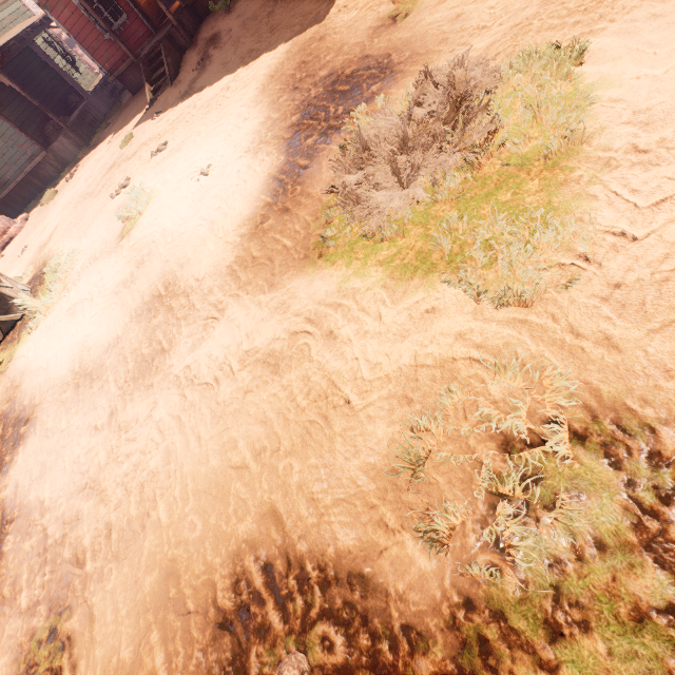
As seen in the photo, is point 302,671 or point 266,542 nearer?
point 302,671

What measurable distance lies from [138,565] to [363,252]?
3251 millimetres

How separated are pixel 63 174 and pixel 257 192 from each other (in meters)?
16.7

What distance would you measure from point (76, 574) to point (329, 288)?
354 centimetres

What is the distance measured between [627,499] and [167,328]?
14.8 ft

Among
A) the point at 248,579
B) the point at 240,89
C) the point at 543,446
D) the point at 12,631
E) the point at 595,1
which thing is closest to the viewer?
the point at 543,446

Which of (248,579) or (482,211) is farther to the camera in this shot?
(482,211)

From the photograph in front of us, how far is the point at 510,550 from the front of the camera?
5.28ft

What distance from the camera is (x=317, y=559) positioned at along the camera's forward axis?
208 centimetres

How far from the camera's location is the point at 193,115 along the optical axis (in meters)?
8.16

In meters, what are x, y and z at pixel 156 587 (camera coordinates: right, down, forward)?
(-1.40, 1.93, 2.60)

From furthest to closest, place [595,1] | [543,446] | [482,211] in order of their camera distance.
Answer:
[595,1], [482,211], [543,446]

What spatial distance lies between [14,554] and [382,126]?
6.03 meters

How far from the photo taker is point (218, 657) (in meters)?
2.12

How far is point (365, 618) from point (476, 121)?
354cm

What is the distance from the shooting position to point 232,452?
2.81 meters

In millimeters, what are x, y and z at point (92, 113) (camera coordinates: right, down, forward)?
(-11574, -10578, 15930)

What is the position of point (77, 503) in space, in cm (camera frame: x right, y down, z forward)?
(-279, 178, 362)

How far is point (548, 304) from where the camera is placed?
2045 mm

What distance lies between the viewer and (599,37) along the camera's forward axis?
2.80 m

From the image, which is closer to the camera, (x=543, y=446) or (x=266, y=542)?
(x=543, y=446)

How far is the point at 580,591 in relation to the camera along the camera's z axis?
146cm

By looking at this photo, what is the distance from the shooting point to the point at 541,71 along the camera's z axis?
2.87 meters
